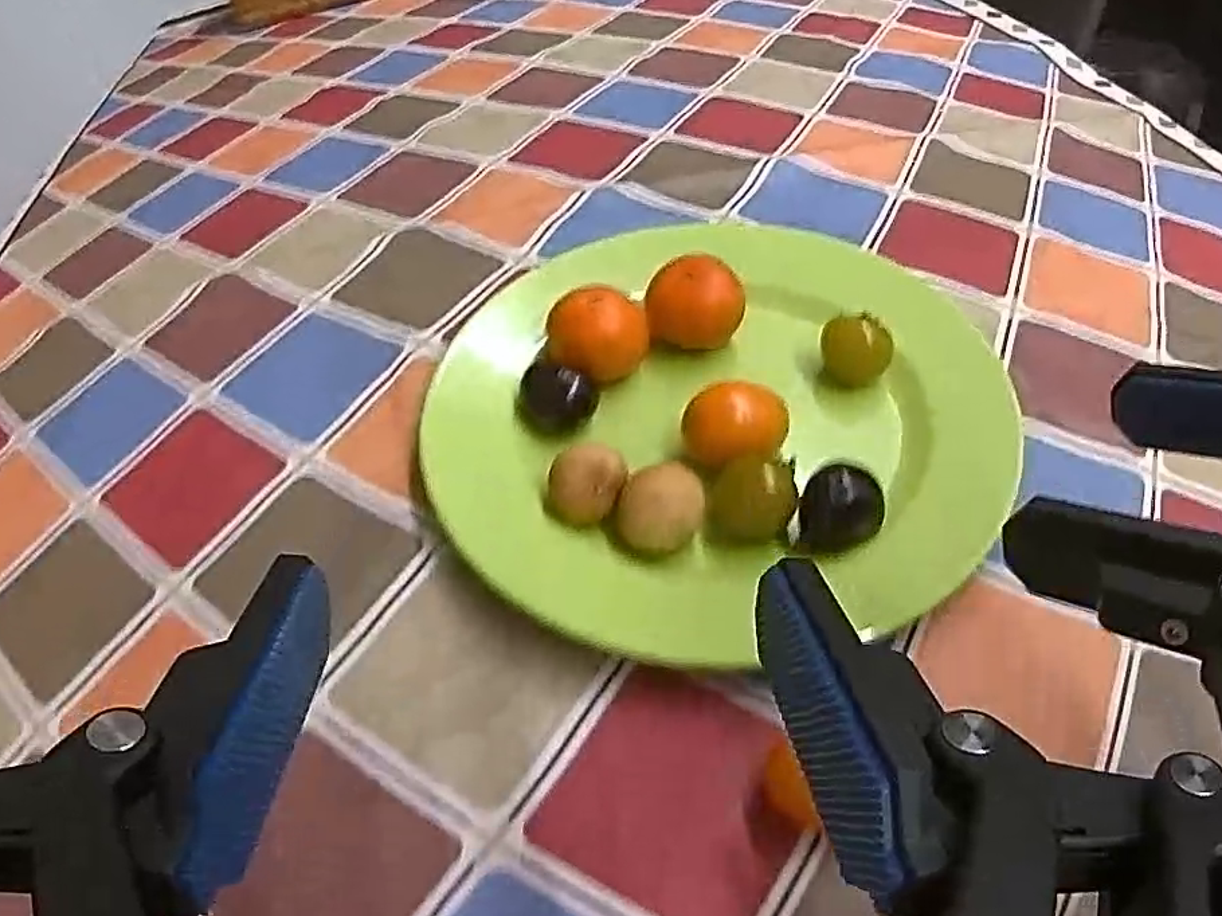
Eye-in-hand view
[request] What horizontal direction, left or right, takes the green plate at <936, 425> to the orange fruit at <592, 328> in this picture?
[reply] left
[request] Quick check: is the orange fruit at <592, 328> narrow enough for fingers that open to 0.02 m?
[reply] no
